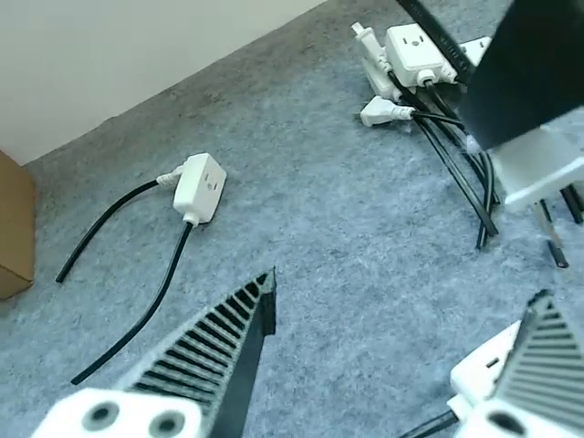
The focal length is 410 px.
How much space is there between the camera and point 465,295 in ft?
0.776

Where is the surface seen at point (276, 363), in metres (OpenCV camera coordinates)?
(-0.011, 0.087, 0.254)

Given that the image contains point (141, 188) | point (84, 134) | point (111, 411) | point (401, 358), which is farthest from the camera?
point (84, 134)

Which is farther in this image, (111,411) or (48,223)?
(48,223)

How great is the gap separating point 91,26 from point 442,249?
15.89 inches

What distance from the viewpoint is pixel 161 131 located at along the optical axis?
47.0 centimetres

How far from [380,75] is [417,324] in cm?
21.5

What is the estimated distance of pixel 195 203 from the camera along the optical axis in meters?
0.332

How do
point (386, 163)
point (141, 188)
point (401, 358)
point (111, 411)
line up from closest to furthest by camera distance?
point (111, 411) → point (401, 358) → point (386, 163) → point (141, 188)

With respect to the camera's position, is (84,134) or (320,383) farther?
(84,134)

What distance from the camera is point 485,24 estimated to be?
14.81 inches

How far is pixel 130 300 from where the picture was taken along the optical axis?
33.2 centimetres

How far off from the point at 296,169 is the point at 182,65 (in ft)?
0.751

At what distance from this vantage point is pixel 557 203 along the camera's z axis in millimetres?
249

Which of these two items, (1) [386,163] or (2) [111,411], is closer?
(2) [111,411]

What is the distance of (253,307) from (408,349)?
14.6 centimetres

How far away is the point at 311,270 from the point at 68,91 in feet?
1.188

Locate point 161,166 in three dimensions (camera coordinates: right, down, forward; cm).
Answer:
(-13.7, -5.7, 42.7)

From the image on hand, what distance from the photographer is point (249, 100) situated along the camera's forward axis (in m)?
0.442

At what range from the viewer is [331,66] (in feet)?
1.401

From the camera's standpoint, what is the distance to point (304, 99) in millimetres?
410

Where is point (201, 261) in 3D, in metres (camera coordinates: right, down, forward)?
(-0.074, 0.031, 0.329)

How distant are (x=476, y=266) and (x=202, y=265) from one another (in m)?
0.198
